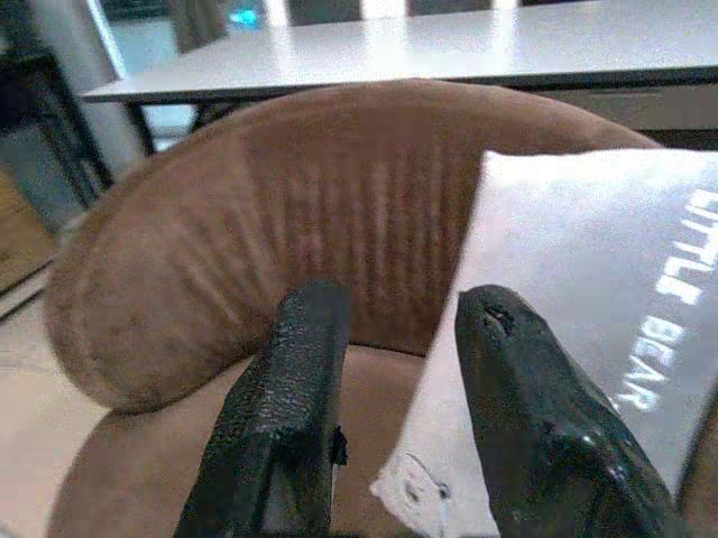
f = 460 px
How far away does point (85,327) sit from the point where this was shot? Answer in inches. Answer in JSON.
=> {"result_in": 23}
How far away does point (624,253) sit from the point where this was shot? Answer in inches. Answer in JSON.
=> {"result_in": 14}
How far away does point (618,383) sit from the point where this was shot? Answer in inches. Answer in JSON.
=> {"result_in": 13}
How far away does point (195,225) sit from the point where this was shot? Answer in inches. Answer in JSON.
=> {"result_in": 26}
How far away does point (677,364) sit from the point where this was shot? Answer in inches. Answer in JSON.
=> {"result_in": 13}
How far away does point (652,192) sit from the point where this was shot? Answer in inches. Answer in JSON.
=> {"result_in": 14}
